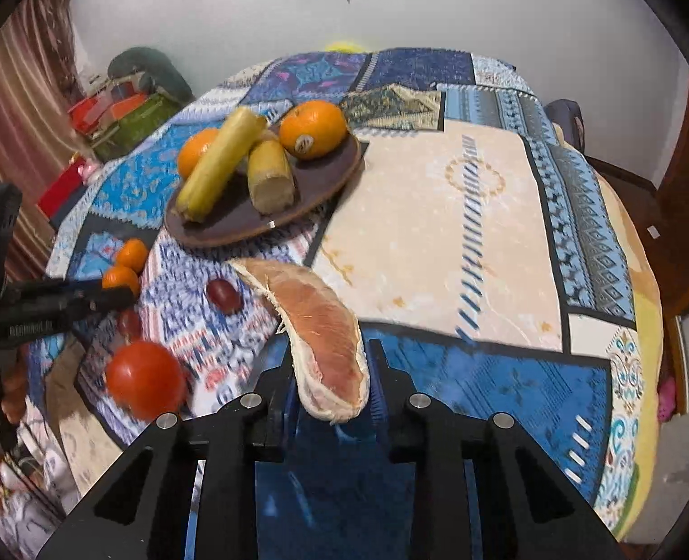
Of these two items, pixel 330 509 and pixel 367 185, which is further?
pixel 367 185

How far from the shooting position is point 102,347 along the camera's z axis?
0.517ft

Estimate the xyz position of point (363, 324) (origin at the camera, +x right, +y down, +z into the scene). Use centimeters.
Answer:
(1.1, 2.4, 15.3)

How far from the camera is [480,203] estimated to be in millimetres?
191

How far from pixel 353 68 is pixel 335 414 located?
0.585m

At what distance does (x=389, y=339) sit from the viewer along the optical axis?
5.75 inches

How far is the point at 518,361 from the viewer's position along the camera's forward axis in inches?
4.97

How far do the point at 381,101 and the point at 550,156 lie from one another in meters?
0.251

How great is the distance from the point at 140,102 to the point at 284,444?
171.2cm

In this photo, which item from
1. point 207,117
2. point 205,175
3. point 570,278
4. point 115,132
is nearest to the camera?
point 570,278

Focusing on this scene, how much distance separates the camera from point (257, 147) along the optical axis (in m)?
0.211

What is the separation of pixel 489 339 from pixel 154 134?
0.630m

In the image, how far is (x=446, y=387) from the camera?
128mm

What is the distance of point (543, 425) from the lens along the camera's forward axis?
0.104 metres

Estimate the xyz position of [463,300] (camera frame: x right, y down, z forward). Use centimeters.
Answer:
(7.0, 1.2, 15.2)

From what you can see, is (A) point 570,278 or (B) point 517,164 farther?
(B) point 517,164

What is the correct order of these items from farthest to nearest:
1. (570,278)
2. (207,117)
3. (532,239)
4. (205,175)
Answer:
1. (207,117)
2. (205,175)
3. (532,239)
4. (570,278)

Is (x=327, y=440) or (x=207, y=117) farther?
(x=207, y=117)

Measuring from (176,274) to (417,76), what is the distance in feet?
1.521

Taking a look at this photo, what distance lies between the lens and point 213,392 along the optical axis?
134mm

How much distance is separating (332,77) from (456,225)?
1.451 ft

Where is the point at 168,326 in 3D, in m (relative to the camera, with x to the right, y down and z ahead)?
(-0.122, 0.033, 0.165)

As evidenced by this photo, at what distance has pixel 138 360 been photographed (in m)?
0.111
